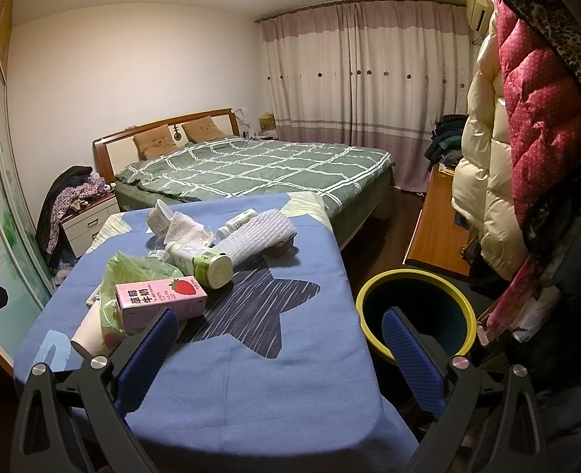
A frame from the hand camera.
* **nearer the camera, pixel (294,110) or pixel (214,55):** pixel (214,55)
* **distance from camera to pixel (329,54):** 2.57m
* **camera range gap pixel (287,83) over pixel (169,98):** 0.79m
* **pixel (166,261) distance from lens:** 0.39m
